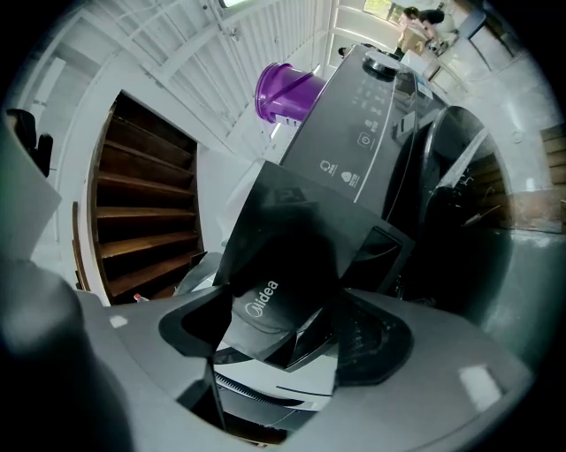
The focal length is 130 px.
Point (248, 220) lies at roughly 8.1cm from the camera.
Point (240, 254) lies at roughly 8.3cm from the camera.
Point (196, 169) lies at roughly 147.7cm from the camera.
